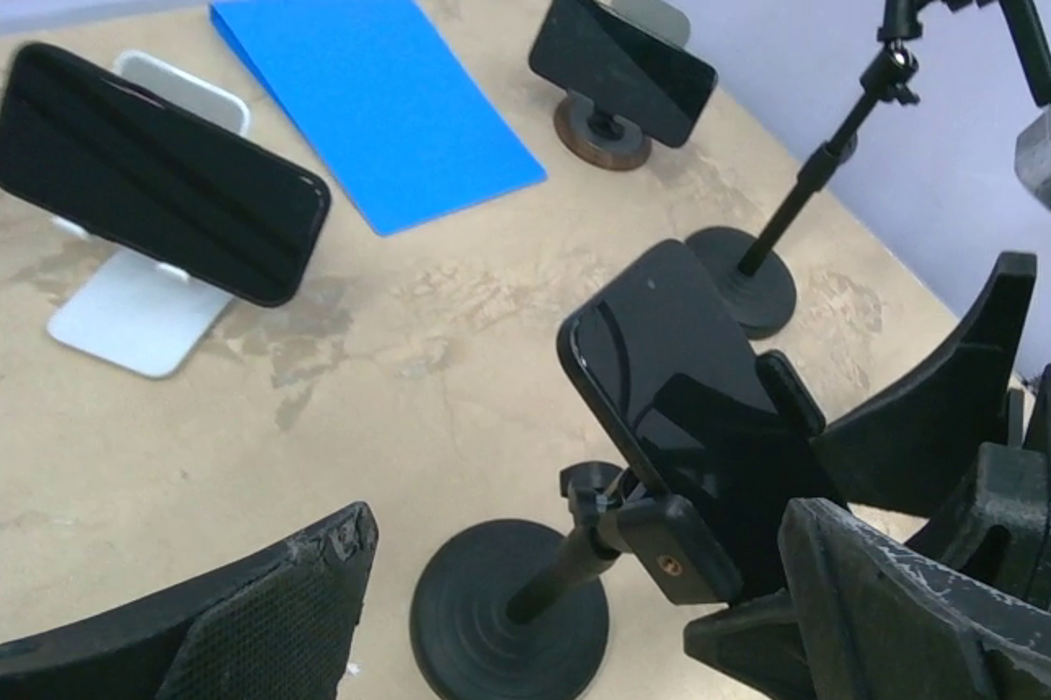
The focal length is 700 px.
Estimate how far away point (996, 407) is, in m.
0.232
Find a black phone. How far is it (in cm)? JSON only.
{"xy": [136, 170], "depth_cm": 34.0}
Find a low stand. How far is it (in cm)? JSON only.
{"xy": [749, 273], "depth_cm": 59.0}
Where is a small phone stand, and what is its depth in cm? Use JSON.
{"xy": [136, 318], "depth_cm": 39.3}
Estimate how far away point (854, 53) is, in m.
0.703
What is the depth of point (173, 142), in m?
0.339
